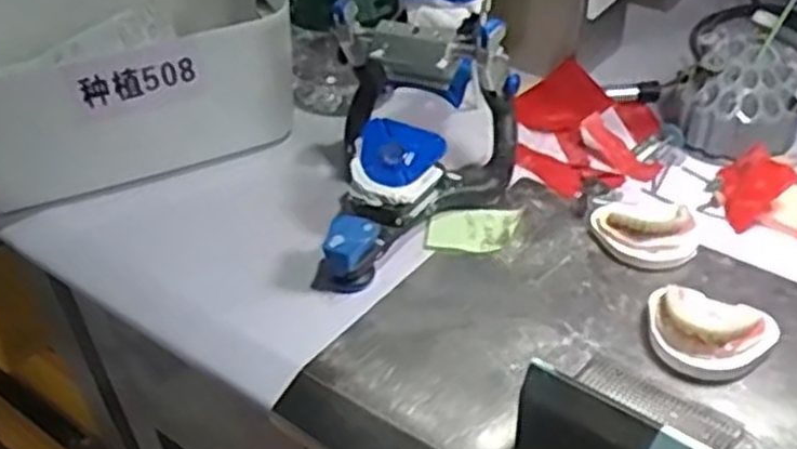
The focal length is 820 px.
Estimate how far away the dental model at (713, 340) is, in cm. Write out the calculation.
Edges: (646, 304), (778, 341)
True size ≈ 8.6 cm
Size in pixels = √((778 - 646)² + (341 - 304)²) = 137 px
Distance = focal length · true size / size in pixels = 820 · 8.6 / 137 = 51.5 cm
